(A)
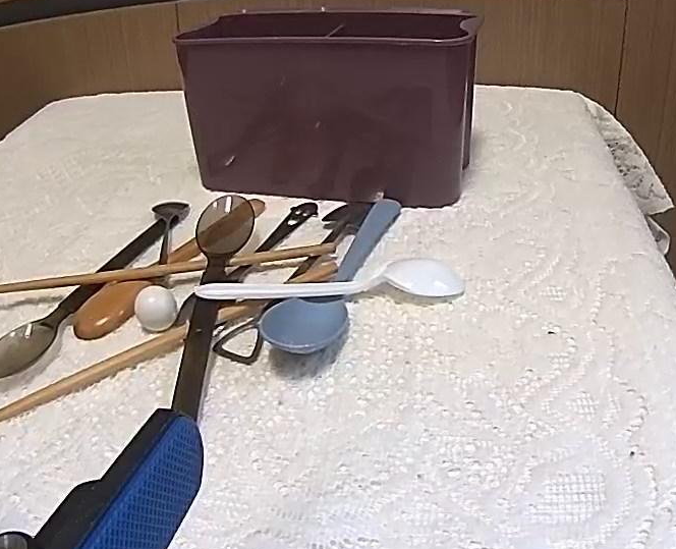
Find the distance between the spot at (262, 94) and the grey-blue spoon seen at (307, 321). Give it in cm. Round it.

16

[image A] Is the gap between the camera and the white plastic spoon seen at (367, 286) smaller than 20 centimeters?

No

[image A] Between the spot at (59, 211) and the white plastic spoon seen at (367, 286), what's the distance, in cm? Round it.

25

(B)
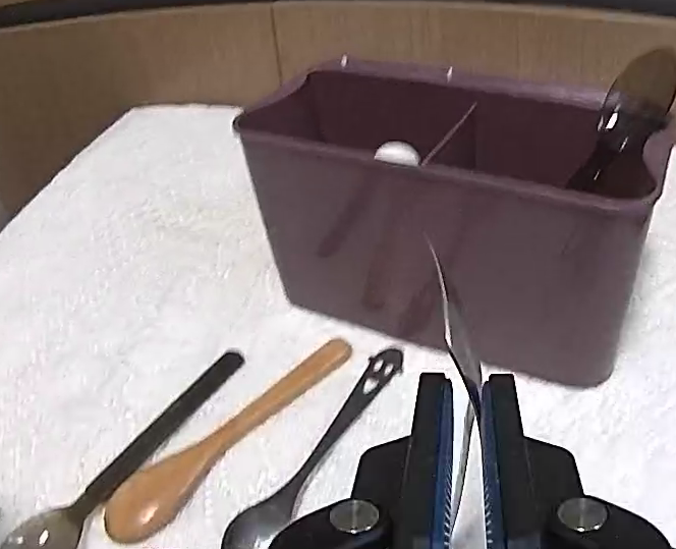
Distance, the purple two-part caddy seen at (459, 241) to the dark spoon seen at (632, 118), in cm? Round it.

9

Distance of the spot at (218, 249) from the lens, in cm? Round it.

39

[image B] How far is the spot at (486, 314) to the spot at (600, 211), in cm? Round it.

8

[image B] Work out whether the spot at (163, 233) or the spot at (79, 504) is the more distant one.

spot at (163, 233)

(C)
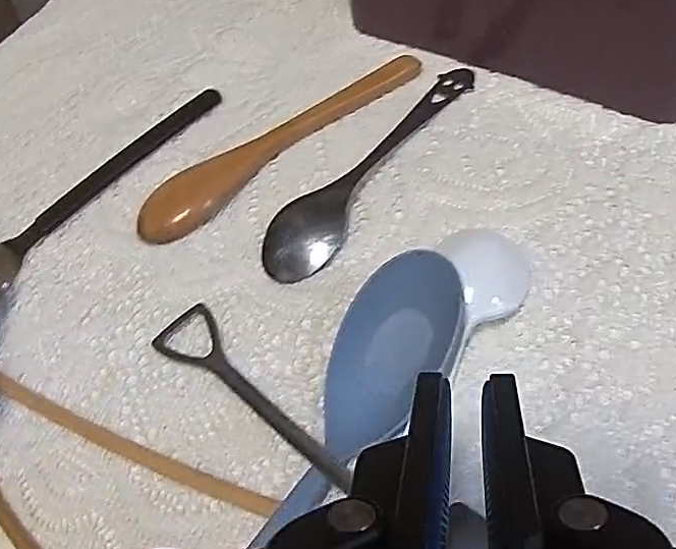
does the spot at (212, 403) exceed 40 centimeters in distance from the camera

No

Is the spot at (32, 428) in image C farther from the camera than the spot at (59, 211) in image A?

No

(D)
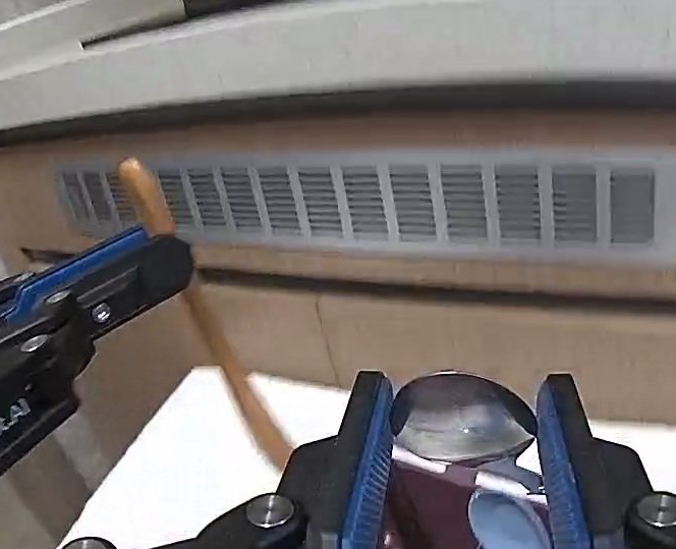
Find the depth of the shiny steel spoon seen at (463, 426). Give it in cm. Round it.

13

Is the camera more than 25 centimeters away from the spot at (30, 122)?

Yes

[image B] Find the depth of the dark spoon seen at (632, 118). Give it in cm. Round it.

24

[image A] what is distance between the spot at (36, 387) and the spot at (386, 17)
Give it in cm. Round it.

31

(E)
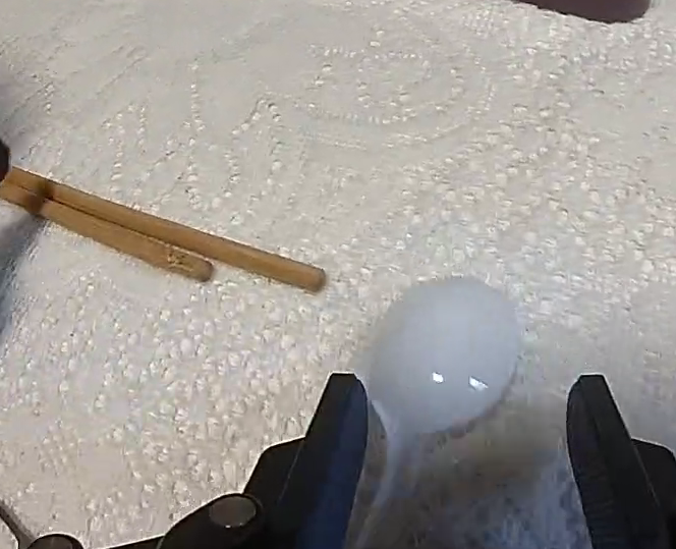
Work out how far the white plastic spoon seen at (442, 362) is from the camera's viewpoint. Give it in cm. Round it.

14

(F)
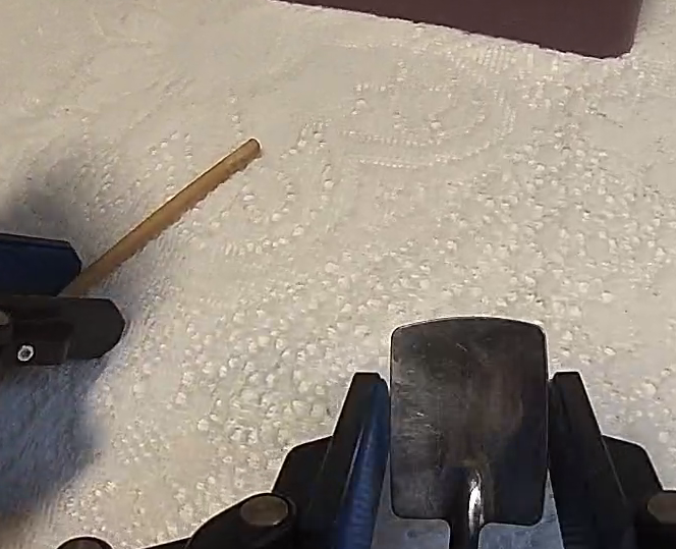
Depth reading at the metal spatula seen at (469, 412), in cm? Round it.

11

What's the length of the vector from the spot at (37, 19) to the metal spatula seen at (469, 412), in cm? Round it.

34

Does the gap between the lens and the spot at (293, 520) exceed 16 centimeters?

No

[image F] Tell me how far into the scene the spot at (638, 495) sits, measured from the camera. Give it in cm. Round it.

8

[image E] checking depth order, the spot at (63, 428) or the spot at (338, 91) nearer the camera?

spot at (63, 428)

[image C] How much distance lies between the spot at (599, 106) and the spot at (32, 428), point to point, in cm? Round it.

26

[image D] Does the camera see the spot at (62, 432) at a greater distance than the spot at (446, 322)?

Yes

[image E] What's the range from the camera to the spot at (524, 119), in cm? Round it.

17

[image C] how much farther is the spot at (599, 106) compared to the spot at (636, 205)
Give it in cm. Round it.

4

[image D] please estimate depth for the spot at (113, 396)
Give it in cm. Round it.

82

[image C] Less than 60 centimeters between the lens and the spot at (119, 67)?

Yes

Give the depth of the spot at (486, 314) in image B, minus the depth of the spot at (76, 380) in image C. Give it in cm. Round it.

6

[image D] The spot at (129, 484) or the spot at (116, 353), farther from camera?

spot at (116, 353)

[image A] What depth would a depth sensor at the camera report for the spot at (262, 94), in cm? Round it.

37

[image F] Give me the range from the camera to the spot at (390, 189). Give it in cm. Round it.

20

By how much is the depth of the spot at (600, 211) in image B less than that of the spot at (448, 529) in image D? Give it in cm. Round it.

14

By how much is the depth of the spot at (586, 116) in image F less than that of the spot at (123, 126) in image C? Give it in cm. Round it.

8

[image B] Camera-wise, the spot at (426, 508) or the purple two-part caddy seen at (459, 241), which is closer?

spot at (426, 508)

